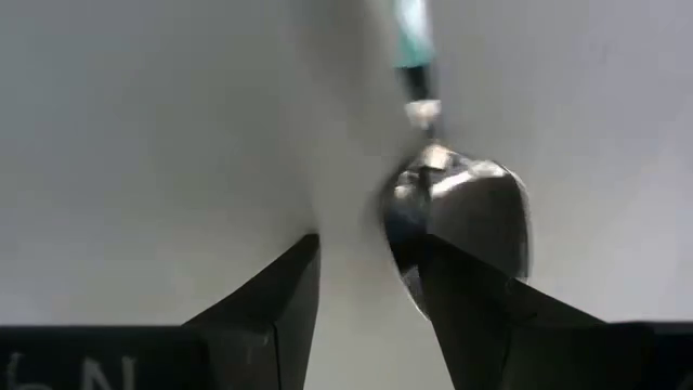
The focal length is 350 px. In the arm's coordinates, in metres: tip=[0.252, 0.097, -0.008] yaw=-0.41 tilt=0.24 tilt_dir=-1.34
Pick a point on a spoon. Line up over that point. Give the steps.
Spoon: at (466, 221)
Spot straight below the gripper: (378, 251)
Error right in the image ≈ 0.023 m
Error up in the image ≈ 0.014 m
Image right, in the arm's axes = (cos(yaw), sin(yaw)) = (cos(-0.41), sin(-0.41)) = (0.917, -0.399)
Image up, in the arm's axes = (-sin(yaw), cos(yaw)) = (0.399, 0.917)
Move = error right · image right + error up · image up = 0.023 · (0.917, -0.399) + 0.014 · (0.399, 0.917) = (0.027, 0.004) m
Target = tip + move = (0.252, 0.097) + (0.027, 0.004) = (0.279, 0.101) m
Length of the move = √(0.027² + 0.004²) = 0.027 m
Lined up before moving (within 0.02 m)? 0.027 ≥ 0.02, so no
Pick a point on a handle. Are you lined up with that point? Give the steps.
Handle: at (412, 26)
Spot straight below the gripper: (378, 251)
Error right in the image ≈ 0.003 m
Error up in the image ≈ 0.064 m
Image right, in the arm's axes = (cos(yaw), sin(yaw)) = (cos(-0.41), sin(-0.41)) = (0.917, -0.399)
Image up, in the arm's axes = (-sin(yaw), cos(yaw)) = (0.399, 0.917)
Move = error right · image right + error up · image up = 0.003 · (0.917, -0.399) + 0.064 · (0.399, 0.917) = (0.028, 0.057) m
Target = tip + move = (0.252, 0.097) + (0.028, 0.057) = (0.280, 0.154) m
Length of the move = √(0.028² + 0.057²) = 0.064 m
Lined up (within 0.02 m)? 0.064 ≥ 0.02, so no
